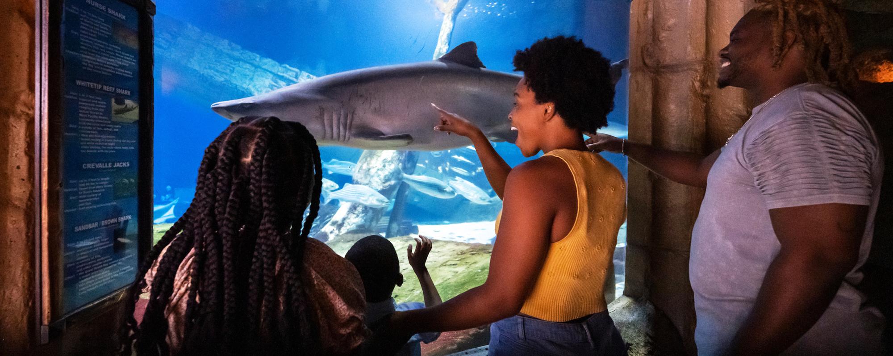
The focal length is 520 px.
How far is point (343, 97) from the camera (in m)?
2.76
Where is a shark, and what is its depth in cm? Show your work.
Location: (396, 103)
Edges: (214, 110), (618, 78)
Size in the image = √((618 - 214)² + (110 - 78)²) = 405 px
Physical size ≈ 216.9 cm
Depth = focal length · physical size / size in the image = 520 · 216.9 / 405 = 278.5 cm
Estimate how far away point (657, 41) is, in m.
2.09
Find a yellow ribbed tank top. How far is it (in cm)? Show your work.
Location: (581, 242)
Edges: (560, 319), (602, 158)
Size in the image = √((602 - 560)² + (319 - 158)²) = 166 px
Physical size ≈ 36.9 cm
Depth = focal length · physical size / size in the image = 520 · 36.9 / 166 = 115.6 cm
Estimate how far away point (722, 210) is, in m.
1.20
